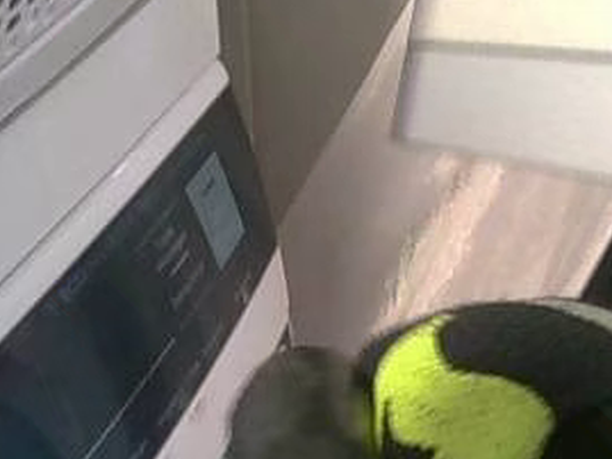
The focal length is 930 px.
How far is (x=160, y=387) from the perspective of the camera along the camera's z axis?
0.329 meters

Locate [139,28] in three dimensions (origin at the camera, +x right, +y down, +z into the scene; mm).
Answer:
(-51, -61, 291)

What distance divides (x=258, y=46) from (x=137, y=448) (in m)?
0.225

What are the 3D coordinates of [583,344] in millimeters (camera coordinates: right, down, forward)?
(23, 10, 77)

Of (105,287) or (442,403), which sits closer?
(442,403)

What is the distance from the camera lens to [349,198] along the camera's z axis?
0.425 m

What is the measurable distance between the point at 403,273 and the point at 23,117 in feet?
0.741

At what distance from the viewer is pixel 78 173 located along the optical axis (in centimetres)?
28.1

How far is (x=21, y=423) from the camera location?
27.4 cm

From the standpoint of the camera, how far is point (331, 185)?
1.399 ft

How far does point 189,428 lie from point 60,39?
0.161 metres

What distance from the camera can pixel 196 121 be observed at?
33.8 cm

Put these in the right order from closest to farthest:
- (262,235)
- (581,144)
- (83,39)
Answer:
(581,144), (83,39), (262,235)

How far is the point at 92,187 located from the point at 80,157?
0.045 feet

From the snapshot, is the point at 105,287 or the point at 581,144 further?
the point at 105,287

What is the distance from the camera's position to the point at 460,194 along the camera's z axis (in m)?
0.389

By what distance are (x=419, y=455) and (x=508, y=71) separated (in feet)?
0.101

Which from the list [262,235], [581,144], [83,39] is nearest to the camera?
[581,144]

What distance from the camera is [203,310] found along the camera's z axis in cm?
34.8

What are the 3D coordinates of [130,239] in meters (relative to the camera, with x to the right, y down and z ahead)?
(-0.058, 0.004, 0.309)

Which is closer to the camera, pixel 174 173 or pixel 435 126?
pixel 435 126

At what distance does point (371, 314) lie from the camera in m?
0.457
